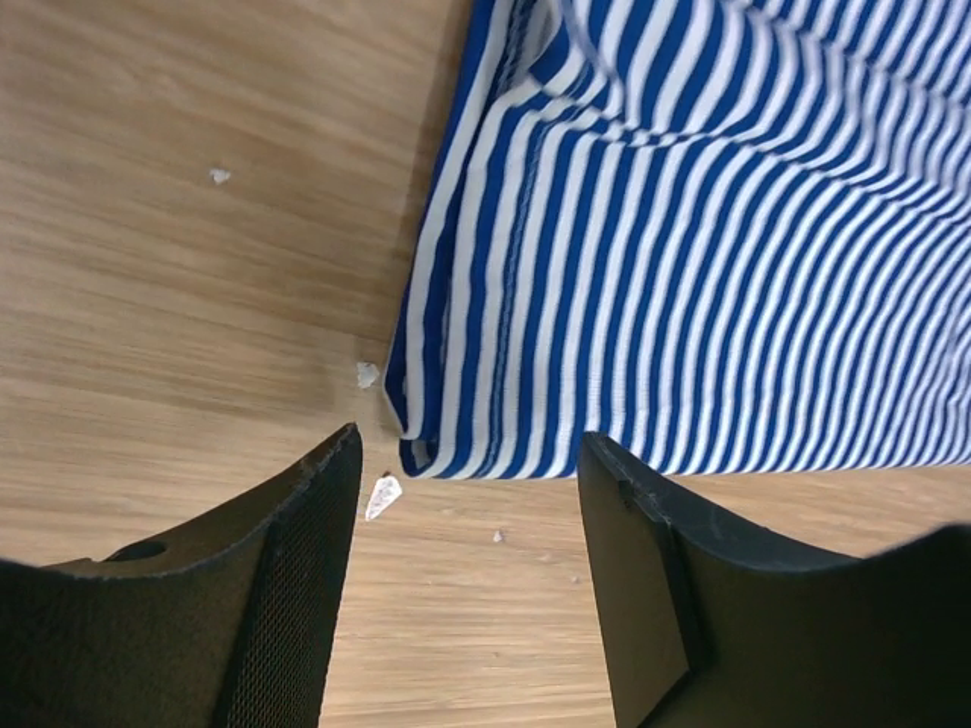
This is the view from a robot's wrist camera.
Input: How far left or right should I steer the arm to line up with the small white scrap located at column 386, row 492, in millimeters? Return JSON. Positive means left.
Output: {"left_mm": 27}
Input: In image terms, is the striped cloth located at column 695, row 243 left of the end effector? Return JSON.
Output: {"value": false}
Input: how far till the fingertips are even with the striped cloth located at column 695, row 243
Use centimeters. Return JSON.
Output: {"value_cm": 6.1}
